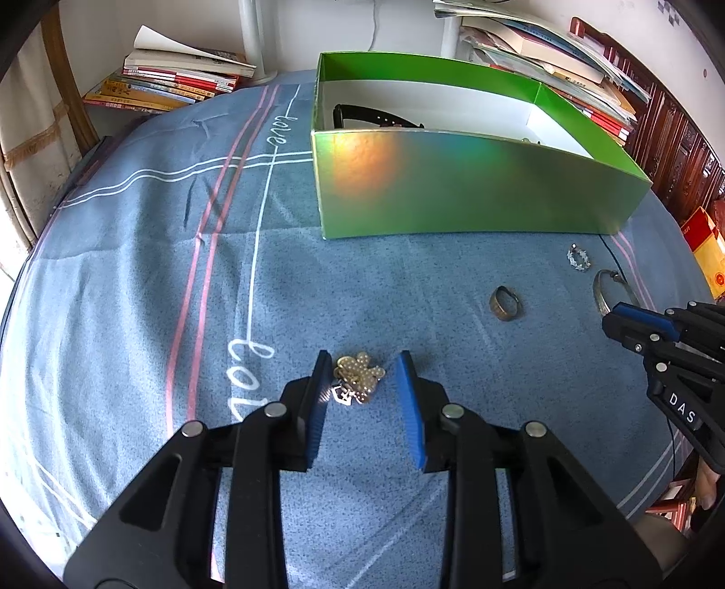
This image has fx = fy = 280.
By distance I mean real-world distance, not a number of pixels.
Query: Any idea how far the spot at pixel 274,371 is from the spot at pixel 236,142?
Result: 23.5 cm
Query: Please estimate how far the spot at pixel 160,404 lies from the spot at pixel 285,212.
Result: 14.7 cm
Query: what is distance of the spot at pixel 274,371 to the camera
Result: 12.8 cm
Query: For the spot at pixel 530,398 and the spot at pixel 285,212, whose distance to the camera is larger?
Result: The spot at pixel 285,212
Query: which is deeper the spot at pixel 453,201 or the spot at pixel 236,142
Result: The spot at pixel 236,142
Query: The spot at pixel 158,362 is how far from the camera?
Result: 12.3 cm
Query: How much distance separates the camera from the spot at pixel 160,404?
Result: 11.1 cm
